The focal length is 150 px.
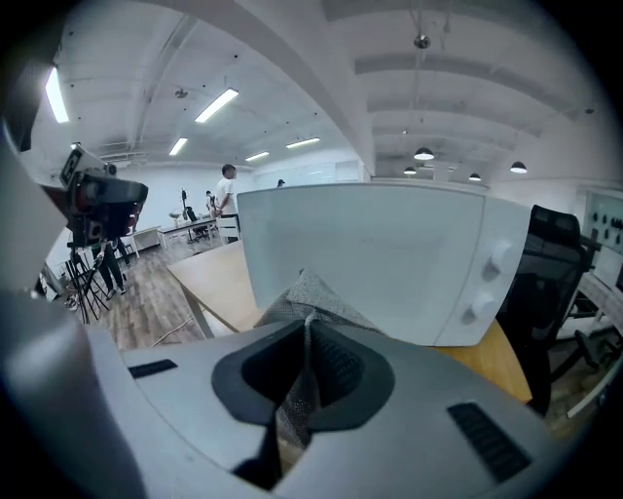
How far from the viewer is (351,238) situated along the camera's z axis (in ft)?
0.646

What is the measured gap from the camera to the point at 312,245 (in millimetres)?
221

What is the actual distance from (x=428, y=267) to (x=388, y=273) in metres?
0.057

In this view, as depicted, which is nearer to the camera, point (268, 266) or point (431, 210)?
point (431, 210)

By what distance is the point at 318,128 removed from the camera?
4.210m

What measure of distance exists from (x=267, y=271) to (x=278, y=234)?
0.258 feet

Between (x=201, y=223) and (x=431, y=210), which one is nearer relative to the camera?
(x=431, y=210)

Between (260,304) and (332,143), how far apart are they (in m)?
5.893

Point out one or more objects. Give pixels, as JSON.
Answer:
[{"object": "grey cloth", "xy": [311, 297]}]

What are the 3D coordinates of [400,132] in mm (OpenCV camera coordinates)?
(2788, -3665, 3554)

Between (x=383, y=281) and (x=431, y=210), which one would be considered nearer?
(x=431, y=210)

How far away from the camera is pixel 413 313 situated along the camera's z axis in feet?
0.655

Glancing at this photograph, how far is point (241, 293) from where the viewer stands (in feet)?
1.296

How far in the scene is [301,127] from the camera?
164.75 inches

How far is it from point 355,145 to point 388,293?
11.558 feet

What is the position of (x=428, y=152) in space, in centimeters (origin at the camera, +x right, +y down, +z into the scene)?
(281.8, -230.9, 265.7)

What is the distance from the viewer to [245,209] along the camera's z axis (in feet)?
0.792

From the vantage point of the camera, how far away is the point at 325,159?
4911 mm
